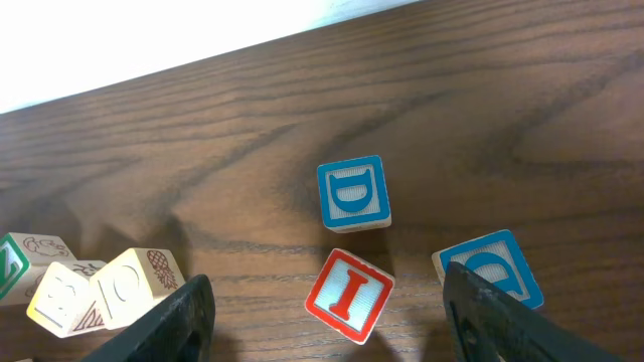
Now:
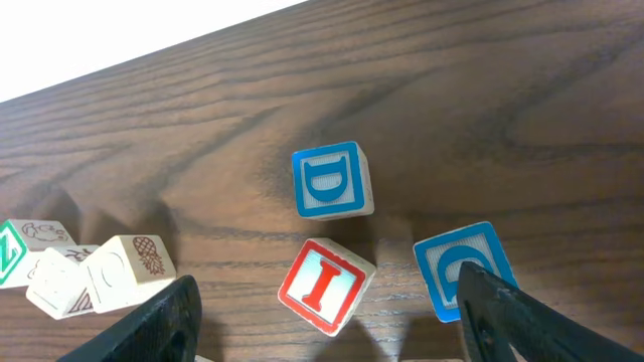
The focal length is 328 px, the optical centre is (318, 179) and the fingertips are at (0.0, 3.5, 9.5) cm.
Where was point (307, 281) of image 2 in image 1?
[335, 290]
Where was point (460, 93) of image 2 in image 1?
[469, 114]
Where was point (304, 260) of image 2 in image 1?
[331, 270]
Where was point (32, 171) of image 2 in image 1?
[31, 185]
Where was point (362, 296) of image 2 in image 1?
[385, 305]
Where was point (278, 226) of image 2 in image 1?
[295, 239]
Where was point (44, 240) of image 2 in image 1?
[46, 255]
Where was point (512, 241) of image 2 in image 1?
[525, 250]
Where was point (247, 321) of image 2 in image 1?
[263, 336]
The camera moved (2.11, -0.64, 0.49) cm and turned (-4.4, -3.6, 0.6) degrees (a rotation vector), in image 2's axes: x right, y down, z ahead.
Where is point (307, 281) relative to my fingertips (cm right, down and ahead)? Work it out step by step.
Same point in image 1: (335, 290)
Lens distortion: small
Without the rotation = (335, 290) rotated by (4.4, 3.6, -0.6) degrees = (356, 263)
Shift in x = 356 - 307 = 49 px
Pixels from centre = 356 - 318 = 38 px
Depth = (focal length * move right - pixels from centre * move ahead) / shift = (328 * 2.11 - 38 * 0.49) / 49 = (692.08 - 18.62) / 49 = 673.46 / 49 = 13.7 cm
Right of the camera = (x - centre x) * depth / focal length = (307 - 318) * 13.7 / 328 = -0.5 cm
Down from the camera = (y - centre y) * depth / focal length = (281 - 179) * 13.7 / 328 = 4.3 cm
Offset = (right, down, depth) - fingertips = (-0.5, 4.3, 13.7) - (0.0, 3.5, 9.5) = (-0.5, 0.8, 4.2) cm
Between the fingers? no
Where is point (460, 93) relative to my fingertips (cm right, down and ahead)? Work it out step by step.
Same point in image 1: (469, 114)
Lens distortion: small
Without the rotation = (469, 114) rotated by (4.4, 3.6, -0.6) degrees = (497, 83)
Shift in x = 497 - 460 = 37 px
Pixels from centre = 497 - 318 = 179 px
Depth = (focal length * move right - pixels from centre * move ahead) / shift = (328 * 2.11 - 179 * 0.49) / 37 = (692.08 - 87.71) / 37 = 604.37 / 37 = 16.3 cm
Right of the camera = (x - centre x) * depth / focal length = (460 - 318) * 16.3 / 328 = 7.1 cm
Down from the camera = (y - centre y) * depth / focal length = (93 - 179) * 16.3 / 328 = -4.3 cm
Offset = (right, down, depth) - fingertips = (7.1, -4.3, 16.3) - (0.0, 3.5, 9.5) = (7.1, -7.8, 6.8) cm
Between the fingers? no
